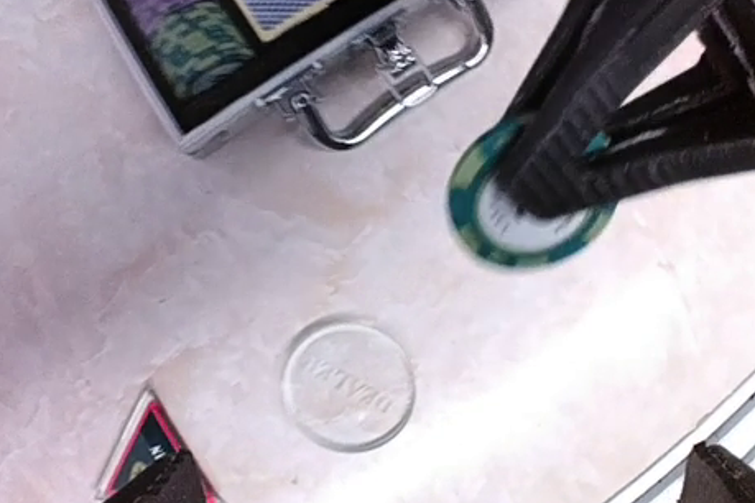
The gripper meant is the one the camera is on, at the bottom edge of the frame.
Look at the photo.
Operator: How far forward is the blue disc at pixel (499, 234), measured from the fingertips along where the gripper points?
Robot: 0.049 metres
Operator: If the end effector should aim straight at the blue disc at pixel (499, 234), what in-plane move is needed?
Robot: right 0.014 metres, up 0.025 metres
